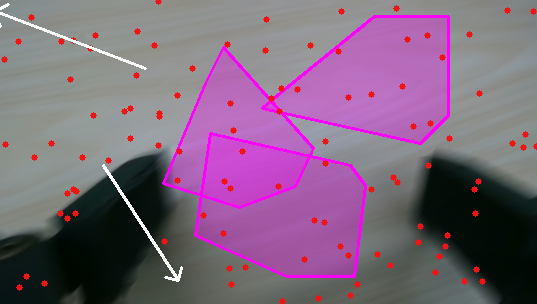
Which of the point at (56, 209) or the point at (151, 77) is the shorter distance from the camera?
the point at (56, 209)

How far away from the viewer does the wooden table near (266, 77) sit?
around 13.0 cm

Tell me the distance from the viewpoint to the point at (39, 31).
around 14.4 cm

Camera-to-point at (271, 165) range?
around 11.0 cm

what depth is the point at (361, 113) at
around 12.1 cm

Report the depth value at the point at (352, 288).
around 9.0 cm

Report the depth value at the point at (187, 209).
around 10.2 cm

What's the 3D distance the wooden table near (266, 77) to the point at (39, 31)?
around 12.4 cm

